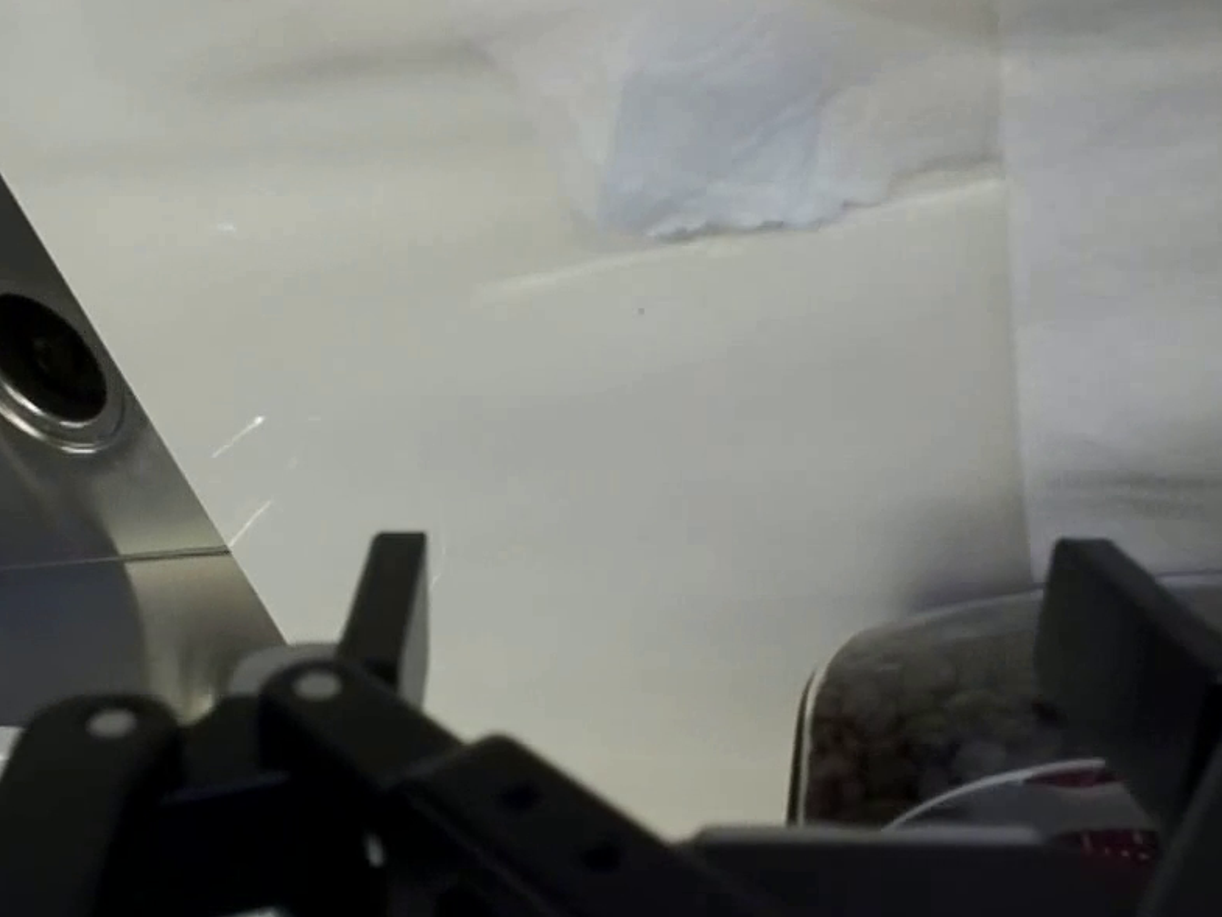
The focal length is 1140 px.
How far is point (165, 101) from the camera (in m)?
0.302
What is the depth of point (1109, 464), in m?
0.259
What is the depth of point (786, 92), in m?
0.237
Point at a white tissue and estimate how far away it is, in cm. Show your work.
Pixel: (752, 81)
Endpoints: (503, 67), (995, 67)
Apparent span = 995 - 503 = 492 px
True span ~ 10.3 cm
Depth = focal length * true span / apparent span = 1140 * 10.3 / 492 = 23.9 cm
